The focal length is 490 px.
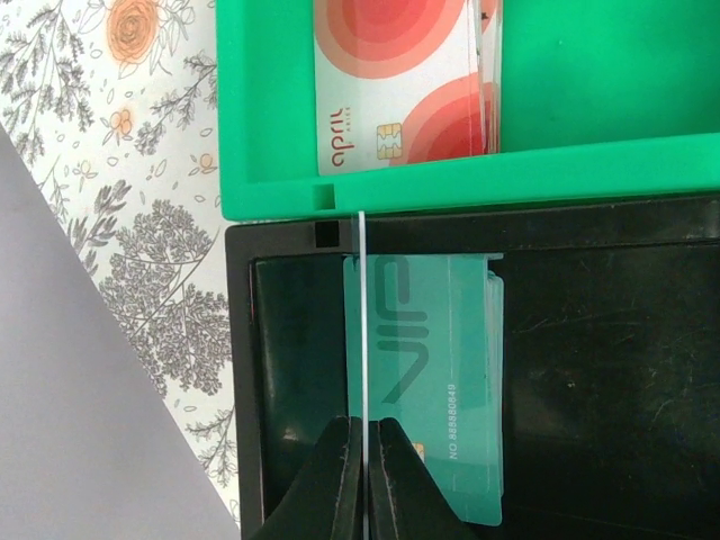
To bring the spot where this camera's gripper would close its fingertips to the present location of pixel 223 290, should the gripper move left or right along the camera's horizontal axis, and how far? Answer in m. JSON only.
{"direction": "left", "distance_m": 0.070}

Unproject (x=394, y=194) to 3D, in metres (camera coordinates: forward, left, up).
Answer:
(0.119, -0.008, 0.019)

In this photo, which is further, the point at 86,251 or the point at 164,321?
the point at 86,251

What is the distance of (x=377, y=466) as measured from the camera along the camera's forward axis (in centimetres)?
7.1

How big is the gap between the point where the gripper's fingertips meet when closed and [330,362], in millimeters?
81

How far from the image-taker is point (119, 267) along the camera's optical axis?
0.913ft

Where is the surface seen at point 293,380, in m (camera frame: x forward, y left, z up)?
(0.156, 0.021, -0.035)

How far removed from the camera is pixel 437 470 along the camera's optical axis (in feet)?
0.58

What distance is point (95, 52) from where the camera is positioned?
0.28m

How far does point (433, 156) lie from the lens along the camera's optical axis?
0.15 meters

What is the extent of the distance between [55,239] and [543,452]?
0.34 metres

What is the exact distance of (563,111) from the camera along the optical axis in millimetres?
171

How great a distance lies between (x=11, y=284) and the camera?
30.1 cm

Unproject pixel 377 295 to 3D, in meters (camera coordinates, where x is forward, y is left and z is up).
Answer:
(0.184, -0.006, -0.010)

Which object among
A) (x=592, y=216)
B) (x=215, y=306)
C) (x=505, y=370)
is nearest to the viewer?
(x=592, y=216)

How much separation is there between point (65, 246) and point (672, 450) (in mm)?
376

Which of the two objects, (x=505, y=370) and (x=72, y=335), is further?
(x=72, y=335)

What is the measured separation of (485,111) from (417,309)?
0.234 feet

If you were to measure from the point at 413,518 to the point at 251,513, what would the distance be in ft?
0.35

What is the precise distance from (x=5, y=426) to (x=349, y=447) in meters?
0.25

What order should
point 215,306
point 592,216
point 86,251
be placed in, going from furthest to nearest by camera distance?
point 86,251
point 215,306
point 592,216

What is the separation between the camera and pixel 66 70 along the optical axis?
0.947 ft

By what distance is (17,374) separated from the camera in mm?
268

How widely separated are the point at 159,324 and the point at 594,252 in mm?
219

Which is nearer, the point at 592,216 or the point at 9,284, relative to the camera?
the point at 592,216

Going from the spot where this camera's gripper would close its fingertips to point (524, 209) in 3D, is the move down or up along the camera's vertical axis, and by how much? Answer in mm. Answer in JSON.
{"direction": "up", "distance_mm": 48}

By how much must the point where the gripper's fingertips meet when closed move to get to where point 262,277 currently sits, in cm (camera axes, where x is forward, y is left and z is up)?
(4.8, 3.0, 3.2)
